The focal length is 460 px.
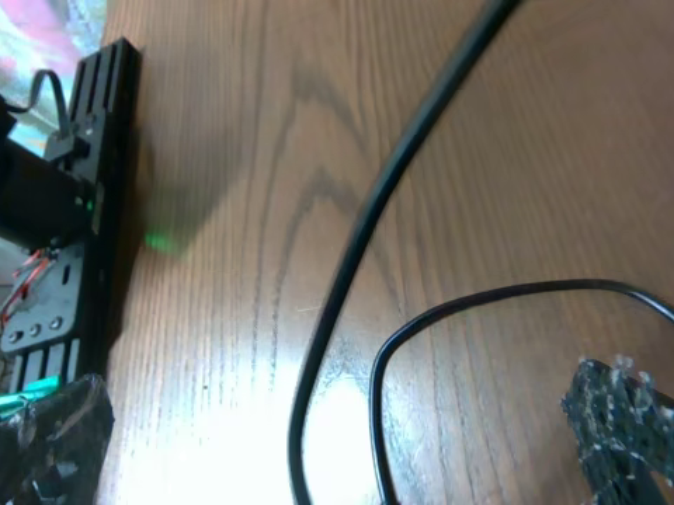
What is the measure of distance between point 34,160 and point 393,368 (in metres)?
0.271

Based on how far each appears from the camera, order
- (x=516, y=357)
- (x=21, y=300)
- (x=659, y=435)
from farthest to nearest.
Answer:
(x=21, y=300) → (x=516, y=357) → (x=659, y=435)

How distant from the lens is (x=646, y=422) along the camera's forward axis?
0.237ft

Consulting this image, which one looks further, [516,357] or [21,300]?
[21,300]

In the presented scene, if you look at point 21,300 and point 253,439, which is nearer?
point 253,439

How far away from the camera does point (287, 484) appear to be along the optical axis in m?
0.223

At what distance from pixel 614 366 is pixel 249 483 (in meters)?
0.179

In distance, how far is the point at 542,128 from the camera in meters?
0.246

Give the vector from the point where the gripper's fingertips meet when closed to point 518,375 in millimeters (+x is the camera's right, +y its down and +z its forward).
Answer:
(83, 20, 108)

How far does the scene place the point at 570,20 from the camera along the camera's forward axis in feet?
0.873

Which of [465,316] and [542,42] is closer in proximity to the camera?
[465,316]

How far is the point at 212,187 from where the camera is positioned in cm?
32.9

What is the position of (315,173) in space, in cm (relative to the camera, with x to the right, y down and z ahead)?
(-1.4, -5.2, 29.6)

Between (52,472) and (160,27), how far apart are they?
1.565 feet

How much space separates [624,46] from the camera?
0.807 ft

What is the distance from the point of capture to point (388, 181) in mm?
271

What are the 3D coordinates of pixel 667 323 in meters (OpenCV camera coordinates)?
(0.136, 0.029, 0.189)

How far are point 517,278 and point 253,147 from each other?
203mm

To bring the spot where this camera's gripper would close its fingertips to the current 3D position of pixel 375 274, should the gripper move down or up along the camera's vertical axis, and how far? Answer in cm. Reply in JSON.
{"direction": "up", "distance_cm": 2.2}

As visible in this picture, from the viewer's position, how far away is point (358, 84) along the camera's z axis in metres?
0.312

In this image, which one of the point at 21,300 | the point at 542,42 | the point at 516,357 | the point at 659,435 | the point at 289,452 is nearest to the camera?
the point at 659,435

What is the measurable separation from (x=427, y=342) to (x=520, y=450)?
60mm

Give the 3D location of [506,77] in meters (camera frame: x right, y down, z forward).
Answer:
(0.099, -0.103, 0.268)

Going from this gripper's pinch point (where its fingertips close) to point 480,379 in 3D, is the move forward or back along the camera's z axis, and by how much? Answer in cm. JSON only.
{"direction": "forward", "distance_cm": 11.4}

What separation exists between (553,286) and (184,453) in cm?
21.3

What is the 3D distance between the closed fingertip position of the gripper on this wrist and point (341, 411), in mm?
140

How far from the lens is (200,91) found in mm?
383
